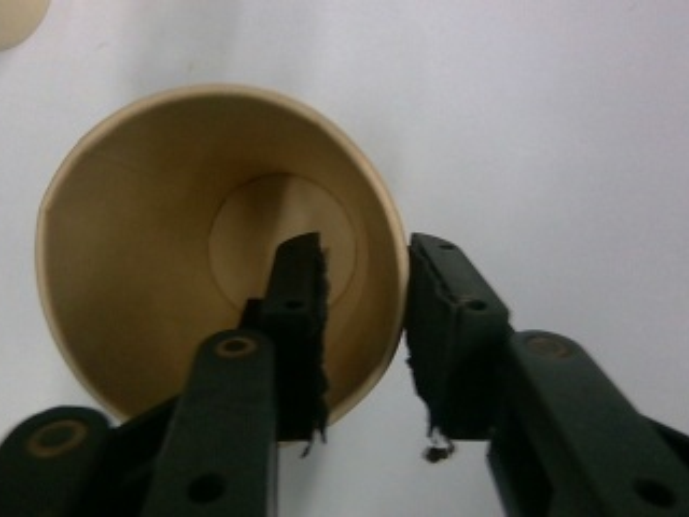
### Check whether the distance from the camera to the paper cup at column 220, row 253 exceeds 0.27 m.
no

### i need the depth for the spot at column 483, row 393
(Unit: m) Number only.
0.08

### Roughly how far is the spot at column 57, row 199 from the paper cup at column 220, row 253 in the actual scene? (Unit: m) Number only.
0.09

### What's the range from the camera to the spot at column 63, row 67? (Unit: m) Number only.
0.17

